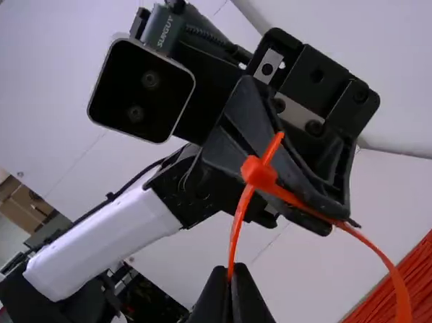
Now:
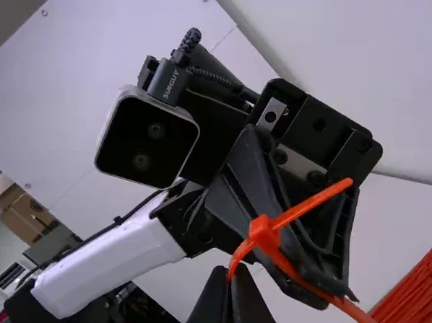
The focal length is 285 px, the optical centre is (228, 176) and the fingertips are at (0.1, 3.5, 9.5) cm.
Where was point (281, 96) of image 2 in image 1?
[277, 47]
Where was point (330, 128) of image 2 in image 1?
[327, 79]
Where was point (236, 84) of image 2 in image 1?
[230, 43]
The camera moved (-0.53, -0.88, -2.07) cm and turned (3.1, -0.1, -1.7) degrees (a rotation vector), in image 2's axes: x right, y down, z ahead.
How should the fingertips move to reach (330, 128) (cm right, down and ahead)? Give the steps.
Match in image 1: (327, 79)
Lens distortion: small
Without the rotation = (327, 79) rotated by (-3.1, 0.1, 1.7) degrees = (328, 99)
Parallax in y = 99 - 128 = -29 px
Pixels from centre = 99 - 176 = -77 px
Depth = (focal length * move down - pixels from centre * move ahead) / parallax = (285 * (-0.88) - (-77) * (-2.07)) / (-29) = (-250.8 - 159.39) / (-29) = -410.19 / (-29) = 14.1 cm
Right of the camera = (x - centre x) * depth / focal length = (330 - 228) * 14.1 / 285 = 5.0 cm
Down from the camera = (y - centre y) * depth / focal length = (128 - 176) * 14.1 / 285 = -2.4 cm
Offset = (right, down, depth) - fingertips = (5.0, -2.4, 14.1) - (0.1, 3.5, 9.5) = (4.9, -5.9, 4.6) cm
Would the fingertips close on that exact spot? no
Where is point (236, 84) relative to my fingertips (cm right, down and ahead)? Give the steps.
Match in image 1: (230, 43)
Lens distortion: small
Without the rotation = (230, 43) rotated by (-3.1, 0.1, 1.7) degrees = (234, 61)
Parallax in y = 61 - 84 = -23 px
Pixels from centre = 61 - 176 = -115 px
Depth = (focal length * move down - pixels from centre * move ahead) / parallax = (285 * (-0.88) - (-115) * (-2.07)) / (-23) = (-250.8 - 238.05) / (-23) = -488.85 / (-23) = 21.3 cm
Right of the camera = (x - centre x) * depth / focal length = (236 - 228) * 21.3 / 285 = 0.6 cm
Down from the camera = (y - centre y) * depth / focal length = (84 - 176) * 21.3 / 285 = -6.9 cm
Offset = (right, down, depth) - fingertips = (0.6, -6.9, 21.3) - (0.1, 3.5, 9.5) = (0.5, -10.4, 11.8) cm
Would the fingertips close on that exact spot? no
